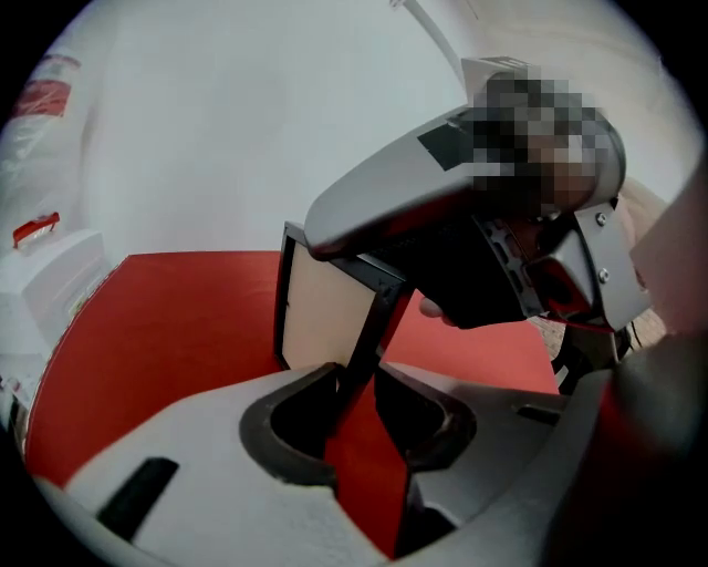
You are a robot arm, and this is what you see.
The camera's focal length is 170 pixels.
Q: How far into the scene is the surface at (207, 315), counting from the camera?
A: 195 mm
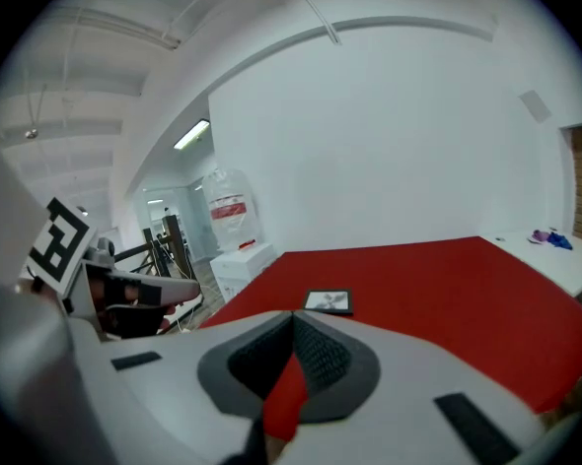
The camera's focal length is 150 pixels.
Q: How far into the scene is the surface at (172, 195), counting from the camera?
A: 3787 mm
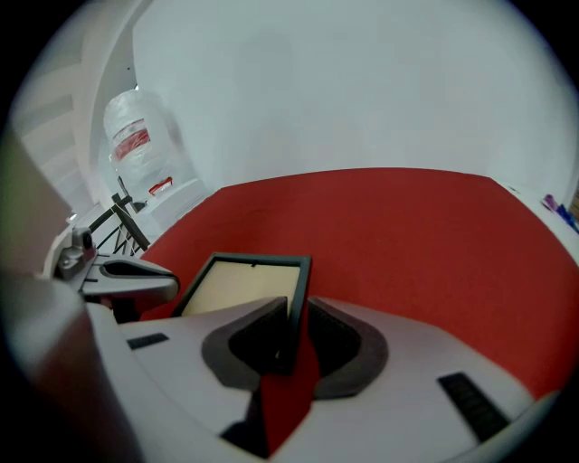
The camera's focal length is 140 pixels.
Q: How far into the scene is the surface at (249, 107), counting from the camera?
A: 361 mm
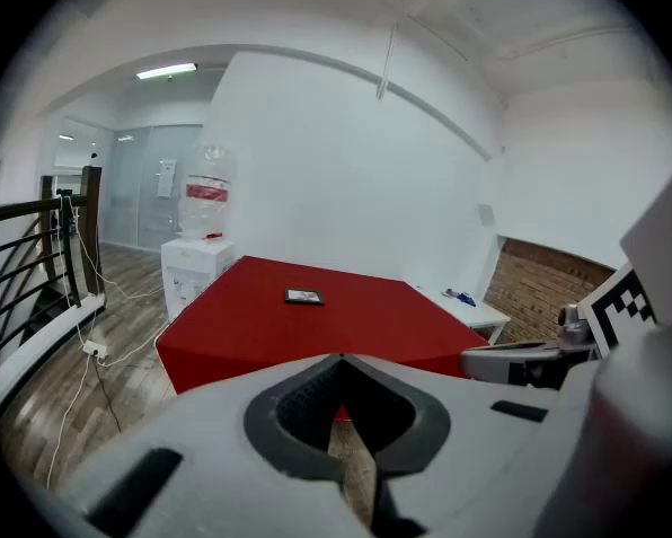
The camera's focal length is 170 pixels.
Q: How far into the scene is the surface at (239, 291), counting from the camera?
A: 591 mm
